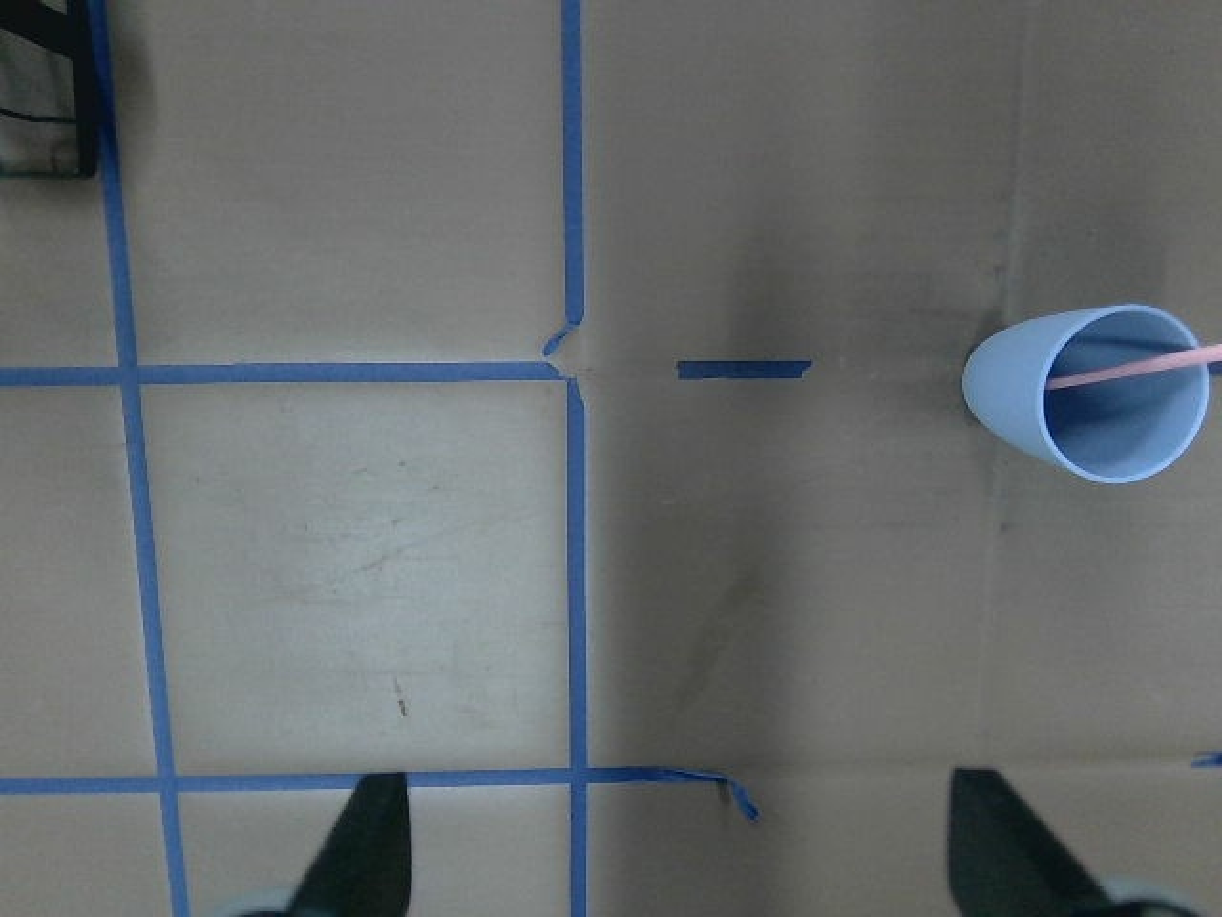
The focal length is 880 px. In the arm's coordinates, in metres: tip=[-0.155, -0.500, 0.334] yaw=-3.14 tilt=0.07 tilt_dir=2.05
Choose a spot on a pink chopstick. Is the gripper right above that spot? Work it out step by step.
Pink chopstick: pixel (1152, 367)
Going straight down, the gripper lands at: (619, 465)
Offset right in the picture ≈ 0.240 m
Offset up in the picture ≈ 0.059 m
Picture right, in the arm's axes = (cos(yaw), sin(yaw)) = (cos(-3.14), sin(-3.14)) = (-1.000, -0.002)
Picture up, in the arm's axes = (-sin(yaw), cos(yaw)) = (0.002, -1.000)
Move = offset right · picture right + offset up · picture up = 0.240 · (-1.000, -0.002) + 0.059 · (0.002, -1.000) = (-0.240, -0.059) m
Goal = tip + move = (-0.155, -0.500) + (-0.240, -0.059) = (-0.395, -0.559) m
Distance to move = √((-0.240)² + (-0.059)²) = 0.247 m
Lined up (within 0.02 m)? 0.247 ≥ 0.02, so no
